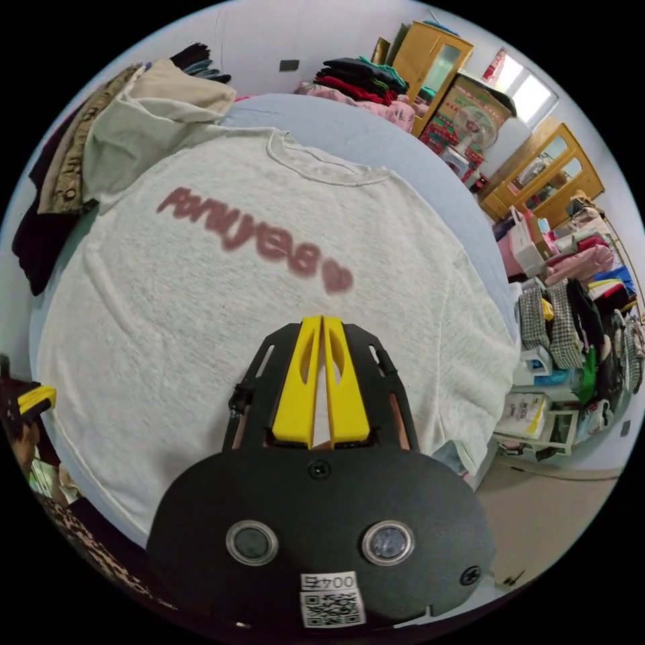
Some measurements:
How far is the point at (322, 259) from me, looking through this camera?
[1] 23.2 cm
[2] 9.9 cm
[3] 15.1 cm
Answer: 1
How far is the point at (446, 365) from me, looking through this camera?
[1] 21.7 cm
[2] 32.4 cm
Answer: 1
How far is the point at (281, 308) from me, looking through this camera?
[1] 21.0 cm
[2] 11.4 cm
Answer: 1
